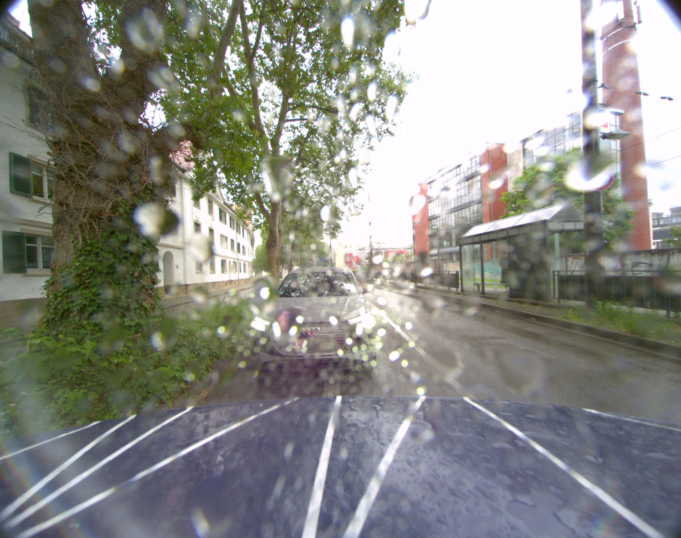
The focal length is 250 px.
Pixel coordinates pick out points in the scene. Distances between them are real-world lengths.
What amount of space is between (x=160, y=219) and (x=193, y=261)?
65.4 ft

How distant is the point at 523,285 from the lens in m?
8.54

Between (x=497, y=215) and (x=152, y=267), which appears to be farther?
(x=497, y=215)

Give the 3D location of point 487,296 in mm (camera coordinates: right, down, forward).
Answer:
(6120, 1153, 10311)

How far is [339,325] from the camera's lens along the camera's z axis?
3265 millimetres

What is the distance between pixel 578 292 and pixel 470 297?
4.21m

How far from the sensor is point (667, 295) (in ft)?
17.1

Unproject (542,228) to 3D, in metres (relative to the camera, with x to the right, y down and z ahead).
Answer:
(6.28, -1.25, 7.78)

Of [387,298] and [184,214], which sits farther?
[184,214]

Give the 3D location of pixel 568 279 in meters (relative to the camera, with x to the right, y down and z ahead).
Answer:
(7.14, 0.33, 7.80)

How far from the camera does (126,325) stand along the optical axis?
3.10 meters

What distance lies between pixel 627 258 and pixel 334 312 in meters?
17.5

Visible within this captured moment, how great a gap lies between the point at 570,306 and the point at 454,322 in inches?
139

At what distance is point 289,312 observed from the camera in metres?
3.65

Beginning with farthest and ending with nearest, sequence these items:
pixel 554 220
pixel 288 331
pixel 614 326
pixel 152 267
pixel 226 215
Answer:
pixel 226 215 → pixel 554 220 → pixel 614 326 → pixel 152 267 → pixel 288 331

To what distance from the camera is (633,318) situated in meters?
5.07

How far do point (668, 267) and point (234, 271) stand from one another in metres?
37.5

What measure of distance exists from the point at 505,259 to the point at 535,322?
3.65 metres

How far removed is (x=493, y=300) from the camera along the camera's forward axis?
9.58m

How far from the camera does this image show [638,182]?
28.4 m

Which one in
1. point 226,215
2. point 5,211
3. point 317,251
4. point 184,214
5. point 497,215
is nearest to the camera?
point 5,211

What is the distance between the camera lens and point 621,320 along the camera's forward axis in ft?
16.3

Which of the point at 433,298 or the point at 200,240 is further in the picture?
the point at 200,240
